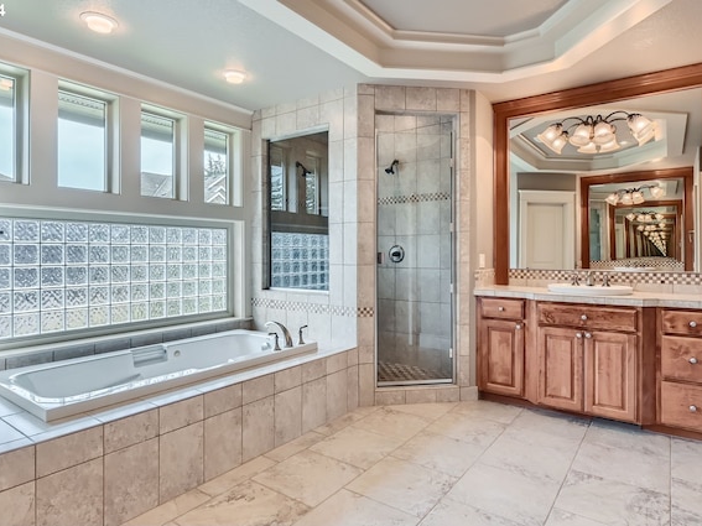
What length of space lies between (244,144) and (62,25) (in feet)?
5.40

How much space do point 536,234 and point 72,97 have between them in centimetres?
349

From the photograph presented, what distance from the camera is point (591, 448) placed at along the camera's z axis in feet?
8.32

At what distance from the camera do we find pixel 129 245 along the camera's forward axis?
3192 millimetres

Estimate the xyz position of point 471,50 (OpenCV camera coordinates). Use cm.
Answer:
(81, -143, 296)

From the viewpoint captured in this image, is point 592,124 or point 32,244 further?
point 592,124

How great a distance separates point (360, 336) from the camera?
3.23 metres

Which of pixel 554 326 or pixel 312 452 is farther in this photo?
pixel 554 326

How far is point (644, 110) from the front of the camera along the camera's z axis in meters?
3.12

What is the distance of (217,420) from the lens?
2216mm

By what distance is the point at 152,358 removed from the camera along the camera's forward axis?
3.02 m

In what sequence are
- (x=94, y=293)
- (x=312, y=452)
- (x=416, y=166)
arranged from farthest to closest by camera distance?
(x=416, y=166)
(x=94, y=293)
(x=312, y=452)

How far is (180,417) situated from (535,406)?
2.44 metres

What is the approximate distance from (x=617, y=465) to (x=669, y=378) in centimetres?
70

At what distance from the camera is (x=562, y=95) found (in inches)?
130

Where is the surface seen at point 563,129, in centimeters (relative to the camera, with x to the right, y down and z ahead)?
(165, -103, 341)

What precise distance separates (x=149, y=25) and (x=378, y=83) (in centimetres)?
154

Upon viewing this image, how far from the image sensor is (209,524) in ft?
5.96

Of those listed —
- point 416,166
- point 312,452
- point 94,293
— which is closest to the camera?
point 312,452

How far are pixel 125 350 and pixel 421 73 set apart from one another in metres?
2.75

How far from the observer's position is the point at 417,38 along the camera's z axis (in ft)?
9.39

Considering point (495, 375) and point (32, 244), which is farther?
point (495, 375)

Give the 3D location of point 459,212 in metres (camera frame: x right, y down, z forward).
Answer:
(0.83, -0.39, 3.33)
